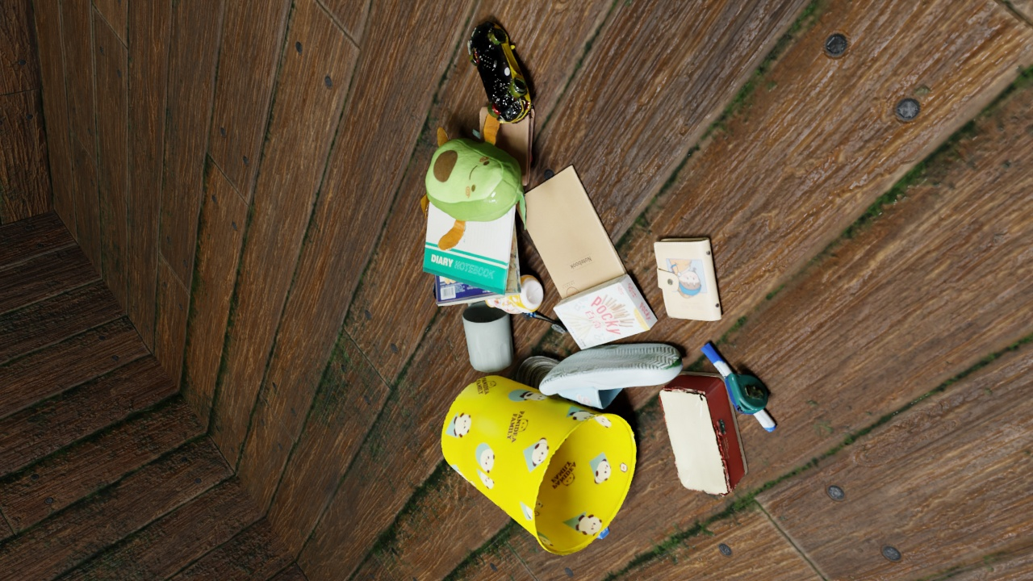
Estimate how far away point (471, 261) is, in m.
1.215
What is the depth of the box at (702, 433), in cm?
107.0
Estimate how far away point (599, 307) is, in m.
1.122
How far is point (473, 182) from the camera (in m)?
1.077
